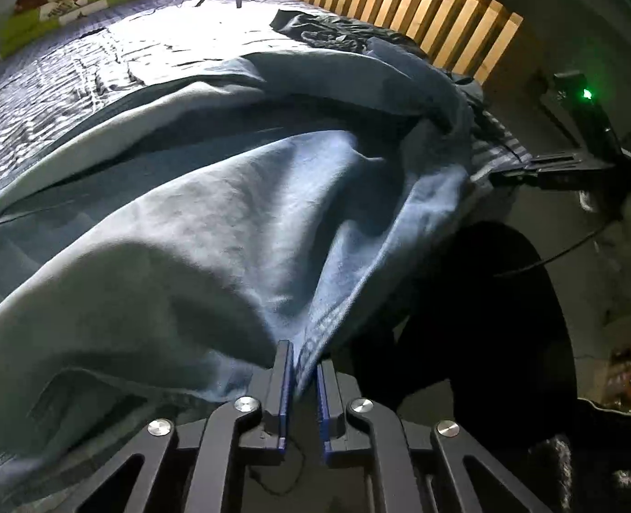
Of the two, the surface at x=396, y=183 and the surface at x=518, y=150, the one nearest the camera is the surface at x=396, y=183.
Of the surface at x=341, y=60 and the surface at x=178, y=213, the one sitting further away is the surface at x=341, y=60.
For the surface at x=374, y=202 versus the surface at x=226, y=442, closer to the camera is the surface at x=226, y=442.
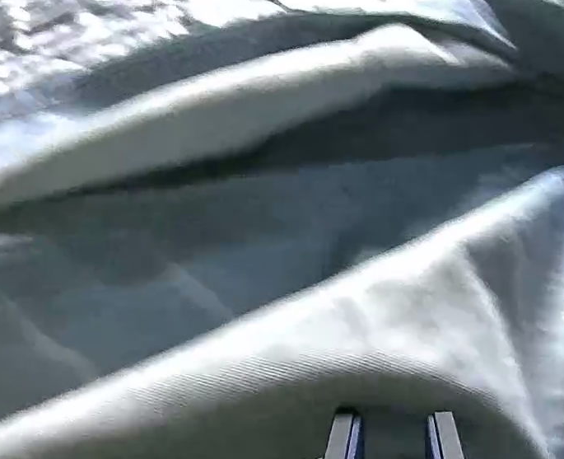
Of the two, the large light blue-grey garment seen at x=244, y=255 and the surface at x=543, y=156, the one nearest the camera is the large light blue-grey garment seen at x=244, y=255.
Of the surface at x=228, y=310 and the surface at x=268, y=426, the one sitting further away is the surface at x=228, y=310.
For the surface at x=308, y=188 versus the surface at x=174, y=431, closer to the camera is the surface at x=174, y=431.
